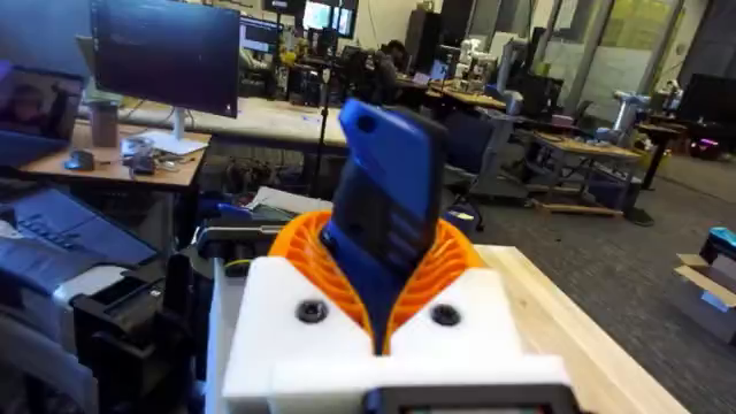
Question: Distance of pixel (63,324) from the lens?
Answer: The depth of pixel (63,324) is 0.333 metres.

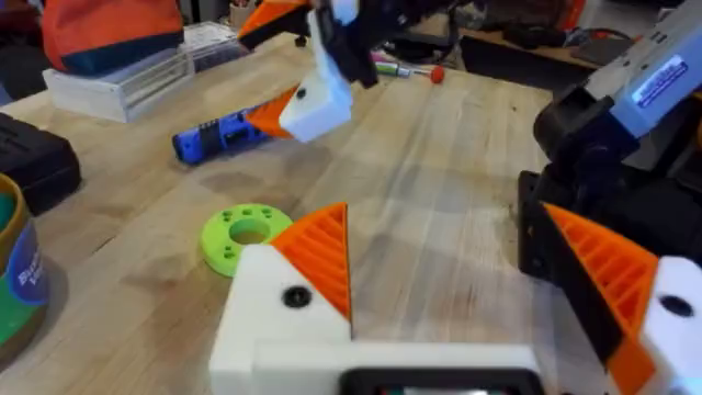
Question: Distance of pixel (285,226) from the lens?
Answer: The depth of pixel (285,226) is 0.393 metres.

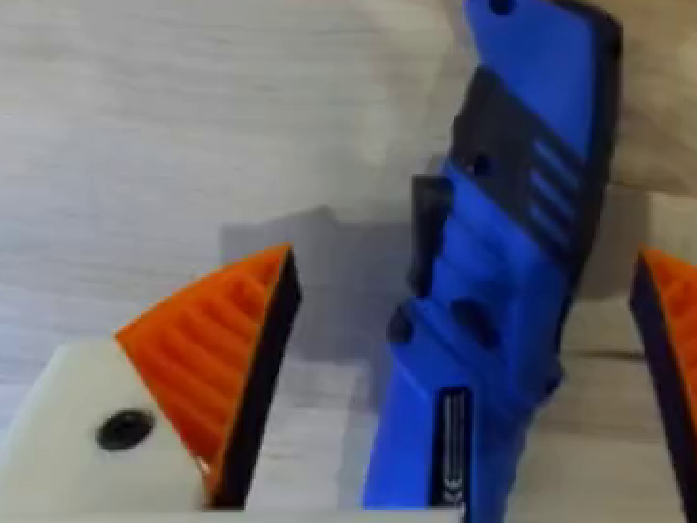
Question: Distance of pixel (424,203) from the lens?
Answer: The depth of pixel (424,203) is 0.194 metres.

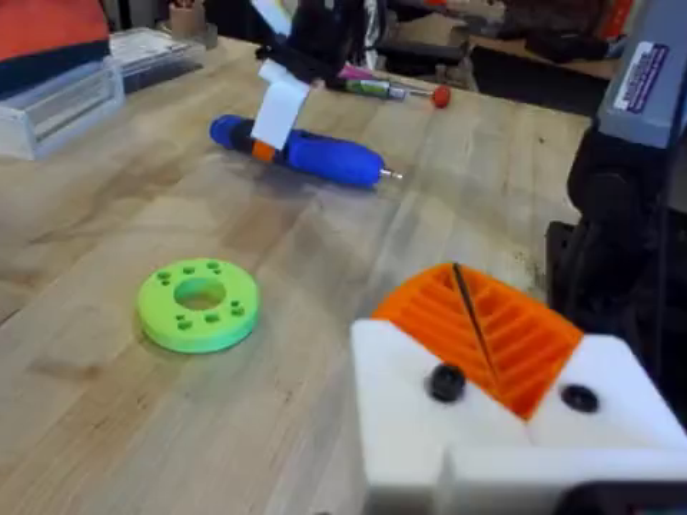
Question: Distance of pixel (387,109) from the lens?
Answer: The depth of pixel (387,109) is 0.788 metres.

